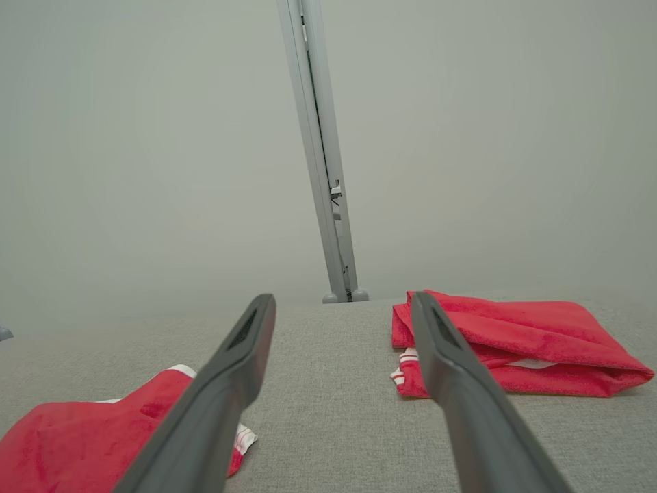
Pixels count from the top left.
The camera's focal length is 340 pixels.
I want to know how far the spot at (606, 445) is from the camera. roughly 222 millimeters
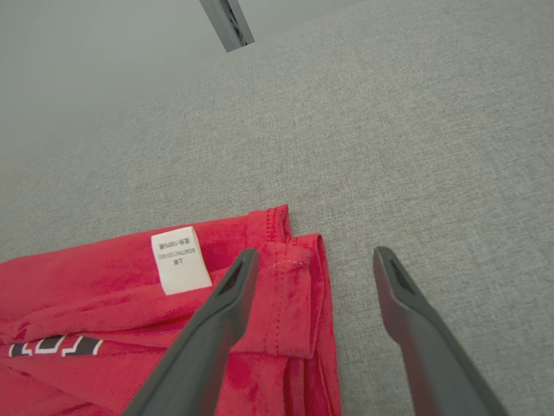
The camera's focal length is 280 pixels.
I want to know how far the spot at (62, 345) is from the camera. roughly 175 millimeters
